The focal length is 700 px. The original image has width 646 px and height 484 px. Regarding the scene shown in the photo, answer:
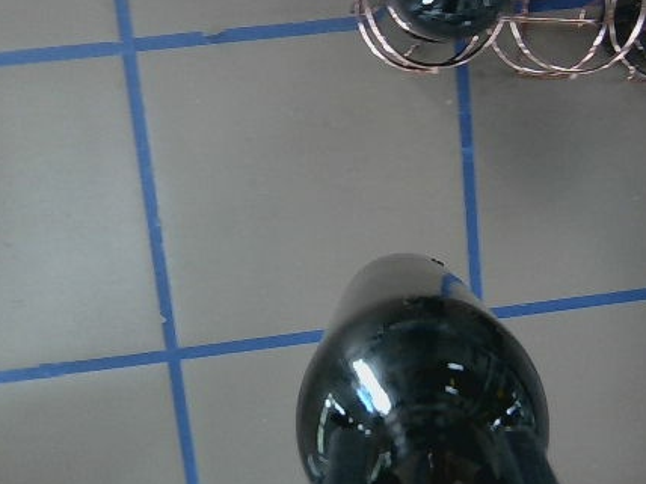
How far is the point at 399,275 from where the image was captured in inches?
8.82

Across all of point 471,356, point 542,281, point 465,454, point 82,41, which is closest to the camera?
point 465,454

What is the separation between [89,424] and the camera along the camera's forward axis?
578 millimetres

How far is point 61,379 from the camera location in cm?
56.9

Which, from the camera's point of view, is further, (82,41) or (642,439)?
(642,439)

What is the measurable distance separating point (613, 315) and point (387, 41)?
0.29 meters

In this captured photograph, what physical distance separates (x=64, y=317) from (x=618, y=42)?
0.46 metres

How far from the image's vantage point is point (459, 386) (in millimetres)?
169

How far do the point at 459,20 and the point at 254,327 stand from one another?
0.30 meters

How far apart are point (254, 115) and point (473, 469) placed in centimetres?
42.3

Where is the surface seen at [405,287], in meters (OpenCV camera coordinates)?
(0.025, 0.014, 0.209)

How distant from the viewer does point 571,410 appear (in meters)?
0.58

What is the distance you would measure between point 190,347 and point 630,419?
371 mm

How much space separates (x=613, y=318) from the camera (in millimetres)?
561

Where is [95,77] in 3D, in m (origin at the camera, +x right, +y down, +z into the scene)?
(-0.165, -0.120, 0.519)

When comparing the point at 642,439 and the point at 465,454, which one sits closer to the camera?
the point at 465,454

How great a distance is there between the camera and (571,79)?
51.6cm

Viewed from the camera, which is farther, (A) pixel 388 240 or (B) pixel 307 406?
(A) pixel 388 240

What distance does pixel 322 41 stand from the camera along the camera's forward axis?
51.3cm

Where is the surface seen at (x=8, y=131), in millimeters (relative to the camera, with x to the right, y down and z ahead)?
(-229, -81, 528)

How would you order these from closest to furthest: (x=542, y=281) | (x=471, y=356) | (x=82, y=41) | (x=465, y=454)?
(x=465, y=454) → (x=471, y=356) → (x=82, y=41) → (x=542, y=281)

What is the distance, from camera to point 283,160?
0.53 m

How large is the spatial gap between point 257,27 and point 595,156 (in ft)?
0.91
